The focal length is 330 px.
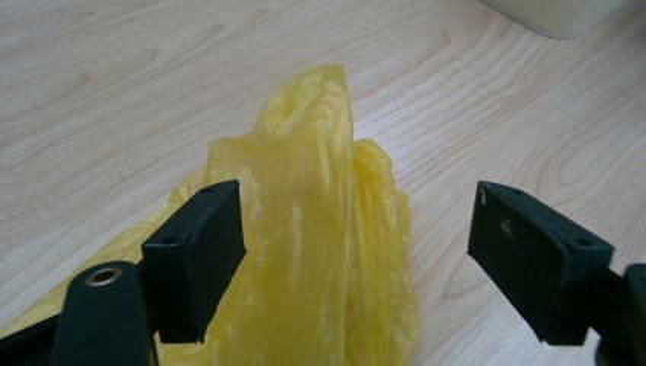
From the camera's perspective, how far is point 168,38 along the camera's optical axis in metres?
0.22

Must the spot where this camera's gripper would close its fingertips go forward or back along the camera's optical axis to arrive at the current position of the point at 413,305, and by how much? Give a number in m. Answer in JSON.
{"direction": "forward", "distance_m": 0.020}

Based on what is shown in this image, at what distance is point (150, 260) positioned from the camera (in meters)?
0.06

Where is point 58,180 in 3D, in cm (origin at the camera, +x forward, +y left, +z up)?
(16.0, 12.9, 0.2)

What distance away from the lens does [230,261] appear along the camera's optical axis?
0.09 metres

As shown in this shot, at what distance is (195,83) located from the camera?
201 mm

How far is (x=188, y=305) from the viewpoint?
6.7 cm

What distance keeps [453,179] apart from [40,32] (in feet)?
0.90

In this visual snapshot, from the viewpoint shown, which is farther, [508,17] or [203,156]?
[508,17]

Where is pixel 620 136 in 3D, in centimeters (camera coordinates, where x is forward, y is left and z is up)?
(20.1, -18.2, 2.9)

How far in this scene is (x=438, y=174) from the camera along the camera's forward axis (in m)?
0.18

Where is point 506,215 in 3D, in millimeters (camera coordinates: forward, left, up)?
(82, -45, -8)

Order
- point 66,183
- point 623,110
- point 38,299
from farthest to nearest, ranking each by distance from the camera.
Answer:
point 623,110 → point 66,183 → point 38,299

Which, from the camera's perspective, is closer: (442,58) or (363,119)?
(363,119)

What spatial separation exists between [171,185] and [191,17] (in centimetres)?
14.2

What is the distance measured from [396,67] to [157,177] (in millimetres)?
161

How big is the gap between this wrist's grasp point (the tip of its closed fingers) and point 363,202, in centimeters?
3.1

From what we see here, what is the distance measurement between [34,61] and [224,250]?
0.21 meters

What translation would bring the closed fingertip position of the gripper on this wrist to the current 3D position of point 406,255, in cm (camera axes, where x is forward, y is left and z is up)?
(3.1, -2.6, -2.4)

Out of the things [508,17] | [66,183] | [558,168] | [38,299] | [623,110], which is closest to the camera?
[38,299]

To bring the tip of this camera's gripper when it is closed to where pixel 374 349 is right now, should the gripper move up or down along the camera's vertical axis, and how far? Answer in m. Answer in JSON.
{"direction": "down", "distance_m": 0.054}

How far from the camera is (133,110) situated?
18.6 centimetres

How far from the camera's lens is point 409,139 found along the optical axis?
0.618 feet

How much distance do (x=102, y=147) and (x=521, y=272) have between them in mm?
192

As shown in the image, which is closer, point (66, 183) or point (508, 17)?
point (66, 183)

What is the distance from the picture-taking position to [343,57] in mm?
224

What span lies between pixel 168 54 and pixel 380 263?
18.7cm
